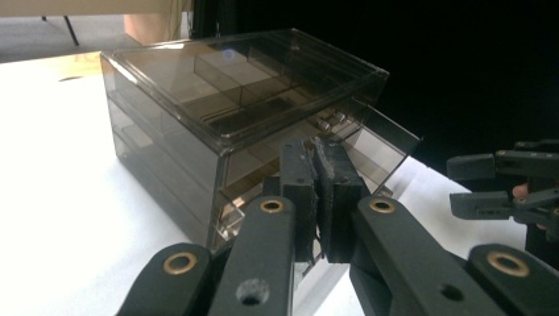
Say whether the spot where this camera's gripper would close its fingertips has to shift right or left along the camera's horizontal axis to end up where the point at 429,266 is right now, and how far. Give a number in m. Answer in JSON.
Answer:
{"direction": "right", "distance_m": 0.018}

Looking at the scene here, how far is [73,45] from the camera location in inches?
65.87

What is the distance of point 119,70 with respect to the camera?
7.43 inches

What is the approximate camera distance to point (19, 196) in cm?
21.7

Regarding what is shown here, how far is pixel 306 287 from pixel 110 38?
2.172m

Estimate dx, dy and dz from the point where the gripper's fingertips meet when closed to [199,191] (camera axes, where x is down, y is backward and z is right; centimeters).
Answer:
(1.9, -6.6, -5.9)

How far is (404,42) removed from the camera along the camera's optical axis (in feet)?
2.335

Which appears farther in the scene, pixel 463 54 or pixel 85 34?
pixel 85 34

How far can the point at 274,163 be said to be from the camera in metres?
0.207

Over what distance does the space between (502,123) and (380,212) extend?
2.388 feet

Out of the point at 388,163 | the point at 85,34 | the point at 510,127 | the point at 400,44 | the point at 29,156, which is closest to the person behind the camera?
the point at 29,156

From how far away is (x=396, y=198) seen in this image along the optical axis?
1.061 feet

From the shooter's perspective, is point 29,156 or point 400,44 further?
point 400,44

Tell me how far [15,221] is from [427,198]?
0.385 meters

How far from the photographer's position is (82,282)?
0.183 meters

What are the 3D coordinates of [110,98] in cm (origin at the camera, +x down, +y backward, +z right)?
(-4.6, -21.9, -13.1)

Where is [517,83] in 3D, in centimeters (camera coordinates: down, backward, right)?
(-15.3, -58.0, 48.6)

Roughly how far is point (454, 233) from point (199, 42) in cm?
31.7

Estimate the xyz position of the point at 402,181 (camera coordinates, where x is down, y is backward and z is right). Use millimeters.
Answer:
(28, -350, 151)

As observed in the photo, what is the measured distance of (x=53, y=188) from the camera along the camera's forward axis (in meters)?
0.228

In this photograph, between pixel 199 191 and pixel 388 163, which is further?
pixel 388 163

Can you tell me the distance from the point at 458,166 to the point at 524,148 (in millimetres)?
59

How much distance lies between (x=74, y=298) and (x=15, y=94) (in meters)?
0.251

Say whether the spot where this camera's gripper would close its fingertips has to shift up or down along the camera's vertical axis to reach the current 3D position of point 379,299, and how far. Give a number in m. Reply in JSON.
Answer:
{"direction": "down", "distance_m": 0.032}

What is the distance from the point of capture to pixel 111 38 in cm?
185.6

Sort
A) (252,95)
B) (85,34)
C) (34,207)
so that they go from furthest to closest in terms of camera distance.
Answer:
1. (85,34)
2. (252,95)
3. (34,207)

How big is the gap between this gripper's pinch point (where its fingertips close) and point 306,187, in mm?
33
